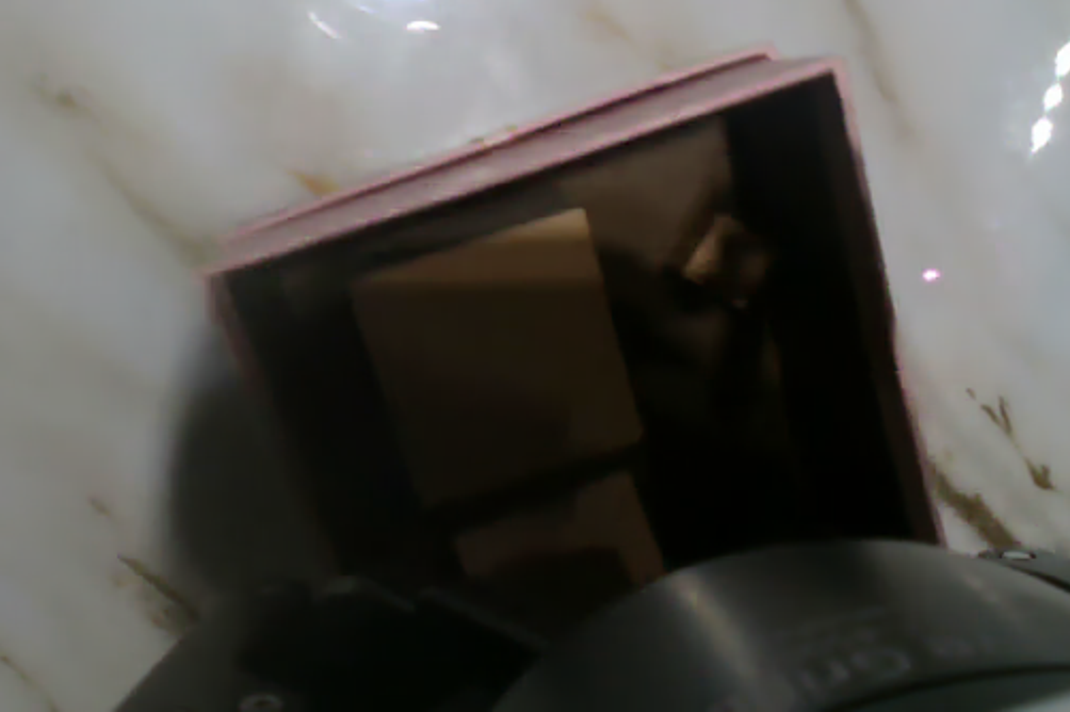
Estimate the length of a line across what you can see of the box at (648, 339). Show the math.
Actual span ≈ 14.7 cm
Edges: (272, 421), (884, 288)
Span in the image = √((884 - 272)² + (421 - 288)²) = 626 px
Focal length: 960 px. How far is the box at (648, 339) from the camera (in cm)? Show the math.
Depth = focal length × actual span / span in the image = 960 × 14.7 / 626 = 22.5 cm
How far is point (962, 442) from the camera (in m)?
0.312
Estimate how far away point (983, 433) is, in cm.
31.2
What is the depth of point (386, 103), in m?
0.277
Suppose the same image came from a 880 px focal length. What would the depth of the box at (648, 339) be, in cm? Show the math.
Depth = focal length × actual span / span in the image = 880 × 14.7 / 626 = 20.7 cm
